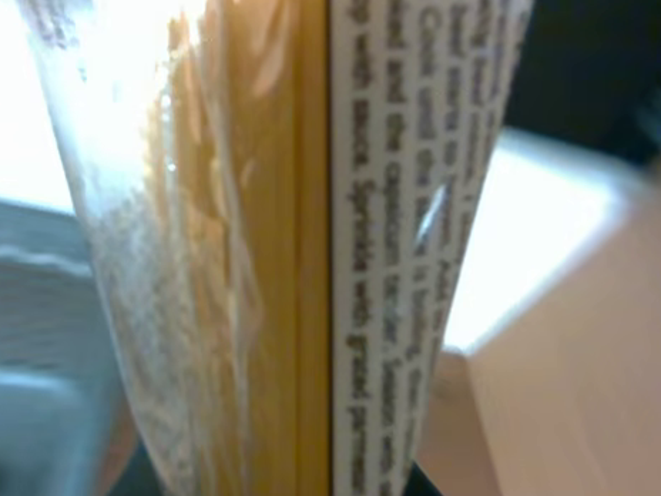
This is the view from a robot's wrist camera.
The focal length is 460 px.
From the camera, how far is the point at (23, 188), in cm? Number only. 51.3
More than 30 cm between the camera and the point at (616, 138)? (Y/N) Y
quick check: the point at (554, 228) or the point at (660, 354) closer to cam? point at (660, 354)
Find the depth of the point at (550, 184). Answer in cm. Number only. 58.8
How far off is the point at (621, 325) from whoever took this picture, in cm? Number only. 56.4
Distance from the point at (550, 184) to the point at (621, 325), in cm? Number only. 18.2
camera to the point at (650, 435) distance pls
Answer in cm. Number only. 51.1
